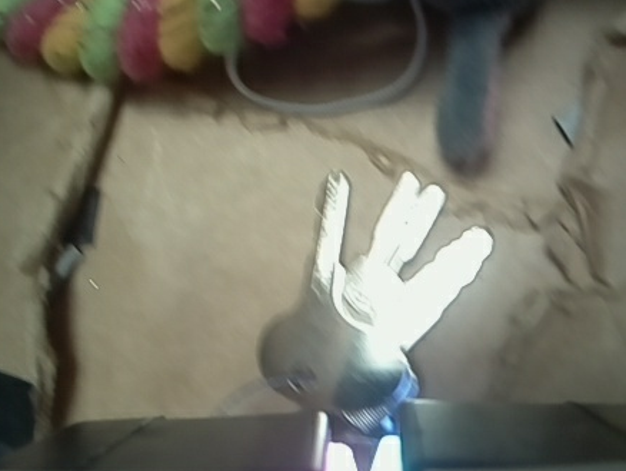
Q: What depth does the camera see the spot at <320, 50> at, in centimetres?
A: 10.7
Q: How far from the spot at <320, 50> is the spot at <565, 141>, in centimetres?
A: 5.6
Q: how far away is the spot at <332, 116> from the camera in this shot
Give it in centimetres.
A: 10.6
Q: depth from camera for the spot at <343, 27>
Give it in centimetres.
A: 10.6
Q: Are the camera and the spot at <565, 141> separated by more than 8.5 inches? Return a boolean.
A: false
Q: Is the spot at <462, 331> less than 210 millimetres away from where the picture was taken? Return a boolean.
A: true
